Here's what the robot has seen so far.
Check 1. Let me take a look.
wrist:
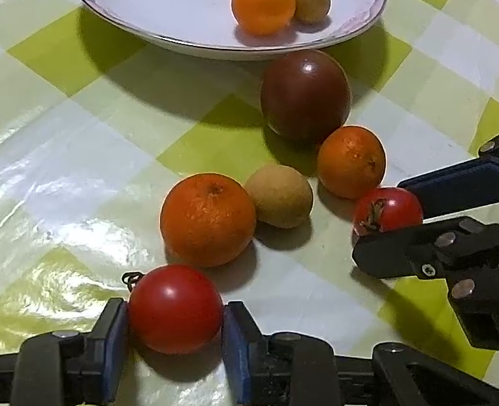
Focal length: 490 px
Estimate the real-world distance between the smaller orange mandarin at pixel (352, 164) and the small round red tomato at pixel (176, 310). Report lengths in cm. The distance is about 9.2 centimeters.
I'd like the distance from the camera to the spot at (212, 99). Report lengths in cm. Estimated at 22.6 centimeters.
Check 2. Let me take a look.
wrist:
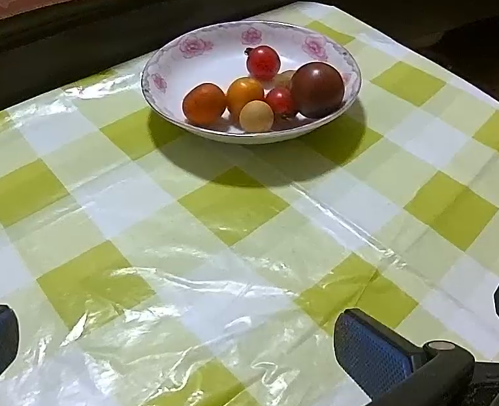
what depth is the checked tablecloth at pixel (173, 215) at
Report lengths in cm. That's 31.8 centimeters.
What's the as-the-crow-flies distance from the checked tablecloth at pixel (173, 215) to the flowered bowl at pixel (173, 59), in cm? Estimated: 17.1 centimeters.
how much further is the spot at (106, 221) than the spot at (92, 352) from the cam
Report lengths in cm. Estimated 7.2 centimeters.
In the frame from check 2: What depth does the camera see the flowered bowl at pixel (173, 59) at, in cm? Estimated at 41.8 centimeters.
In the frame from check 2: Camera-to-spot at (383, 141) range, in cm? It's 37.1 centimeters away.
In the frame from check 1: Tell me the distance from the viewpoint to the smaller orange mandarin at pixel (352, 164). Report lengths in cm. Maybe 18.9 centimeters.
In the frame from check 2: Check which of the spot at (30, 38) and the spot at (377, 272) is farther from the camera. The spot at (30, 38) is further.
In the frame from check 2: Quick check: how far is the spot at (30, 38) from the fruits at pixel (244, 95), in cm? It's about 21.3 centimeters.
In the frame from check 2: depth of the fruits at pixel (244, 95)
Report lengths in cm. It's 36.3 centimeters away.
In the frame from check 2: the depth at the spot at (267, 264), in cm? 29.0 centimeters.
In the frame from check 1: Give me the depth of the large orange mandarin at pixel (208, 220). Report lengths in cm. Approximately 16.1 centimeters.
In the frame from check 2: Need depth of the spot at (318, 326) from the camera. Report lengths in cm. That's 26.0 centimeters.
